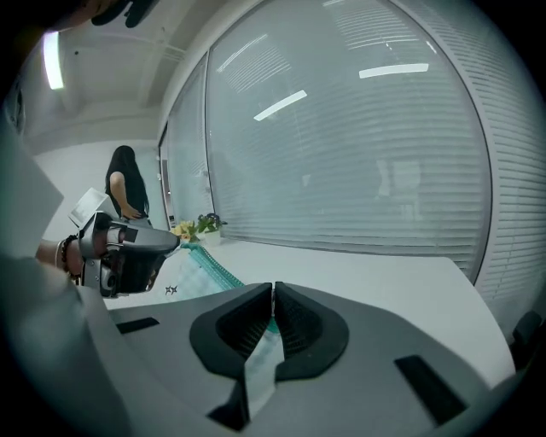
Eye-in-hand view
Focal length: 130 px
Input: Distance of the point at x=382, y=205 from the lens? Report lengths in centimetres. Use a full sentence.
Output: The range from the camera to the point at x=382, y=205 is 26.5 centimeters.
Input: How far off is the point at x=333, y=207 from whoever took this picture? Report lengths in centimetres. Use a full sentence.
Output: From the lens, the point at x=333, y=207 is about 34.5 centimeters away.
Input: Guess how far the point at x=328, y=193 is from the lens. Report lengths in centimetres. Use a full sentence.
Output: Relative to the camera, the point at x=328, y=193 sits at a depth of 34.5 centimeters.
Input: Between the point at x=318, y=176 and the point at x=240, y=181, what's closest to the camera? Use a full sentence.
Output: Between the point at x=240, y=181 and the point at x=318, y=176, the nearer to the camera turns out to be the point at x=318, y=176.
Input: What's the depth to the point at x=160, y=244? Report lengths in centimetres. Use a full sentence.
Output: Measured from the camera, the point at x=160, y=244 is 14.4 centimeters away.
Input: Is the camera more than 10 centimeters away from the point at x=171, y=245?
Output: yep
